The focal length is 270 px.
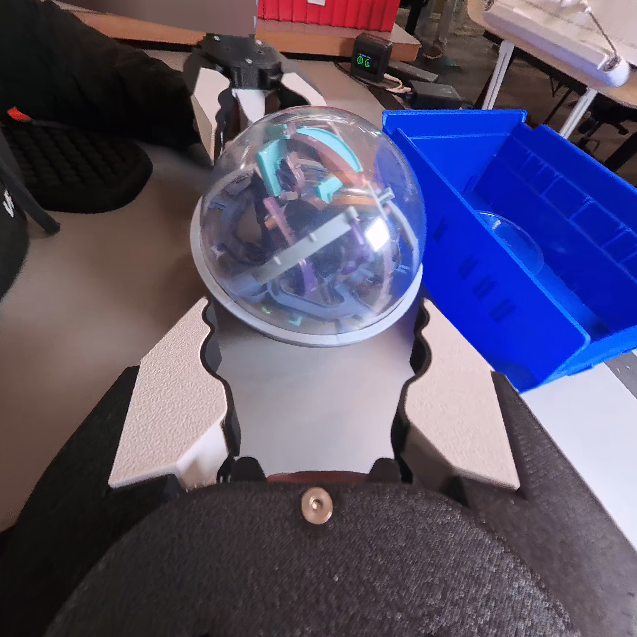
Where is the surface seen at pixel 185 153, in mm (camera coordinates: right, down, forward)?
(-184, -229, 370)

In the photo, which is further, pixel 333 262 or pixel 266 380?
pixel 266 380

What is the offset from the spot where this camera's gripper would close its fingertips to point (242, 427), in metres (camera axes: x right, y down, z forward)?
(-0.057, 0.096, 0.048)

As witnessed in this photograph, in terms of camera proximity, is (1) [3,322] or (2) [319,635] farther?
(1) [3,322]

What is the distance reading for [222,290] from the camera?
0.454 feet

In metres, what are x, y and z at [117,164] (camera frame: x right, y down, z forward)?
(-0.230, -0.177, 0.307)

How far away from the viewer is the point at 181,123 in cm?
33.6

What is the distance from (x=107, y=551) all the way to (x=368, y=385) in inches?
7.91

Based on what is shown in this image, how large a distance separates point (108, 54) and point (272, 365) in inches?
15.88

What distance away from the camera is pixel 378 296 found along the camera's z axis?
139 mm

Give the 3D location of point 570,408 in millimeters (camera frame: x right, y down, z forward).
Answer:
(233, 83, 247)

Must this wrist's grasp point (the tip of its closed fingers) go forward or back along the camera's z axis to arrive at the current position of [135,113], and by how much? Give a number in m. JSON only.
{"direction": "forward", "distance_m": 0.179}

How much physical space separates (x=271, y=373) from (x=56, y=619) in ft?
0.606

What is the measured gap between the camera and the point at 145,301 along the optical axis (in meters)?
0.244

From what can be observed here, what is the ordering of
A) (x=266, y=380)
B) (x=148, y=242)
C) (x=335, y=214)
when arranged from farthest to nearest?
(x=148, y=242) > (x=266, y=380) > (x=335, y=214)

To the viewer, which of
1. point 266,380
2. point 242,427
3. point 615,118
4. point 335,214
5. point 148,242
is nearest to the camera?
point 335,214

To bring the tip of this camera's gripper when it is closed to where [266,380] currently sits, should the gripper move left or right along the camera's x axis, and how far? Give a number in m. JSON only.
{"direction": "left", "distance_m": 0.043}

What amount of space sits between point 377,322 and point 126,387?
112 millimetres

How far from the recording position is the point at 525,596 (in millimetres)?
40

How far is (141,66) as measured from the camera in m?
0.311

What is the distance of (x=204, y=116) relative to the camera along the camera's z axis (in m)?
0.205

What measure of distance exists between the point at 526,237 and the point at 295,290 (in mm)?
365

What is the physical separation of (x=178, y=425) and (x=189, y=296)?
0.688ft

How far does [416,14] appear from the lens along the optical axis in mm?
2447

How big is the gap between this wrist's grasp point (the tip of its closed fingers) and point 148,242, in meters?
0.229

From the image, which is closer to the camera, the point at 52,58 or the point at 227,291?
the point at 227,291

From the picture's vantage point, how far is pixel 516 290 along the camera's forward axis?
0.192 m
